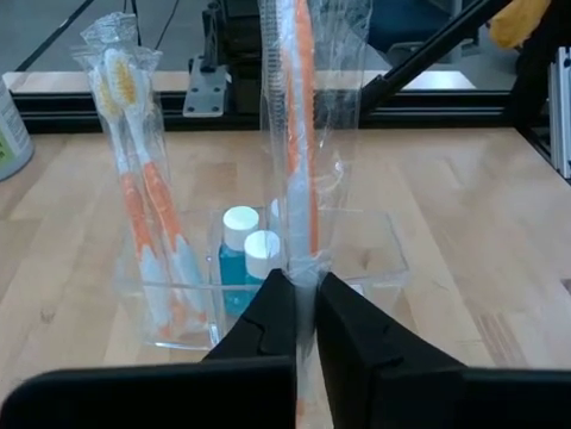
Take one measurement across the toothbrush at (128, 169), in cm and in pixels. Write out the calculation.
Actual span ≈ 17.2 cm
Edge pixels: (103, 77), (172, 331)
Span in pixels = √((172 - 103)² + (331 - 77)²) = 263 px
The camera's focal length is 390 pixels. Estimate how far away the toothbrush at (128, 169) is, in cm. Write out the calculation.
Depth = focal length × actual span / span in pixels = 390 × 17.2 / 263 = 25.5 cm
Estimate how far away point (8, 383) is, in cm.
25.9
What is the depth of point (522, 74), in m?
0.479
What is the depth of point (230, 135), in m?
0.488
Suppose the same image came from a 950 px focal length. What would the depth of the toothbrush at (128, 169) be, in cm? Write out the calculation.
Depth = focal length × actual span / span in pixels = 950 × 17.2 / 263 = 62.1 cm
